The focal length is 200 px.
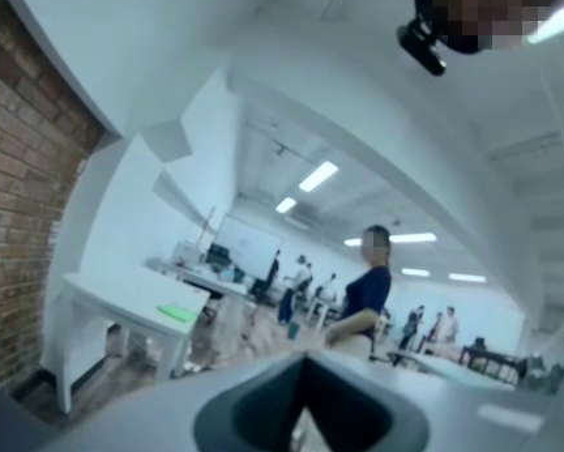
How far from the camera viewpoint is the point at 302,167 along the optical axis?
12.364ft

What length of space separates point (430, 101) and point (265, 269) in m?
3.29

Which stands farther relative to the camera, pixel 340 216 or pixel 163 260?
pixel 340 216

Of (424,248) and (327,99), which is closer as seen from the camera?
(327,99)

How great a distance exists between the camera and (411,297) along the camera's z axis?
466.4 cm

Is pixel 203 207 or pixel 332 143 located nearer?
pixel 332 143

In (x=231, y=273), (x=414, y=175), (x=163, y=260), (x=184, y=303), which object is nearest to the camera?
(x=184, y=303)

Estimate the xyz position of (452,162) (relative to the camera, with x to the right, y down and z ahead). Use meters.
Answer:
(1.637, -0.688, 1.513)

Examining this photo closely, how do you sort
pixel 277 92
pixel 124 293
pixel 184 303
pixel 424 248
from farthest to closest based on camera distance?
pixel 424 248 → pixel 277 92 → pixel 184 303 → pixel 124 293

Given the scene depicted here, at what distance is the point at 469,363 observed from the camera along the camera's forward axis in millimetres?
1340

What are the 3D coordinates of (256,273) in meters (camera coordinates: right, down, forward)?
(-0.459, 0.835, 3.389)

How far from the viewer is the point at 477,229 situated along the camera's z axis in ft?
4.95

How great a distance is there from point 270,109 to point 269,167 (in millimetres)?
2994

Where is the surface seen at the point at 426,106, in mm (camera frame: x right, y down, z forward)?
(1315, -1191, 1469)

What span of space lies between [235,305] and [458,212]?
311.7 centimetres

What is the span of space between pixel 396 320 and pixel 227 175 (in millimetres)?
5474

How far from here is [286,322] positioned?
369.3 centimetres

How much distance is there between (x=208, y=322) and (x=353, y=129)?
2.80m

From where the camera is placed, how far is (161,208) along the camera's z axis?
5.768ft

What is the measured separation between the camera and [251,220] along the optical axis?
5.21m

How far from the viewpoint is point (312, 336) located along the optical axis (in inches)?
139.73

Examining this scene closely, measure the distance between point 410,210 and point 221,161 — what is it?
3.46 m

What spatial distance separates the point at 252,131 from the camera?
3.17 meters
